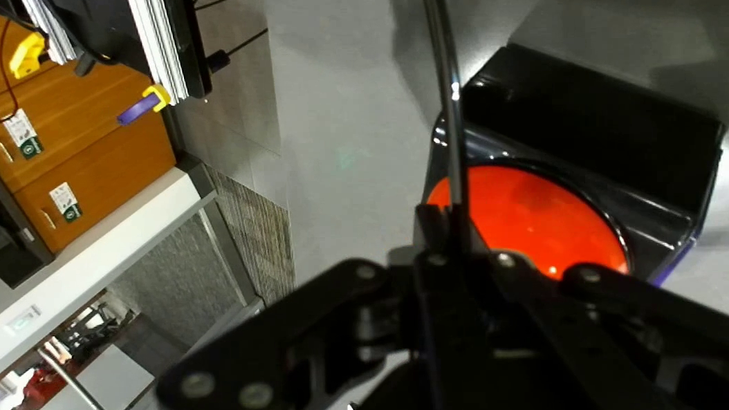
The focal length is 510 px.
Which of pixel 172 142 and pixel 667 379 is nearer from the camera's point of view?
pixel 667 379

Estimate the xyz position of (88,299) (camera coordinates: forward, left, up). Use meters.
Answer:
(2.200, 1.202, -0.412)

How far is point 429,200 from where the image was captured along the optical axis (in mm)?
234

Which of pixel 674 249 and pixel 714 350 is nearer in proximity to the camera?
pixel 714 350

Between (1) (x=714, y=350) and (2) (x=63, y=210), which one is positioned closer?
(1) (x=714, y=350)

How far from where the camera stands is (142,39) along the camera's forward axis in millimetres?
552

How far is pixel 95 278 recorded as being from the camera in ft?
7.220

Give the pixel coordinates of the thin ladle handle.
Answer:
(440,42)

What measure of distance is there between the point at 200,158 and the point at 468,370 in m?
2.594

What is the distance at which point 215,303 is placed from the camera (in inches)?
141.05

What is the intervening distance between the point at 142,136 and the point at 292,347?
7.850 ft

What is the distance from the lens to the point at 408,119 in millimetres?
334

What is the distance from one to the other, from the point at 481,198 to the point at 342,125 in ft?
0.613

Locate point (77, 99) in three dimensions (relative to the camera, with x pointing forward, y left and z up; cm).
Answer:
(187.7, 107.9, 39.6)

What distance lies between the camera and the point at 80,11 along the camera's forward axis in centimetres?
63.9

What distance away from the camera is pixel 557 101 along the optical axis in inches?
8.97

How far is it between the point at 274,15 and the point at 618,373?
1.062ft

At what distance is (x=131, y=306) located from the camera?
499.0cm
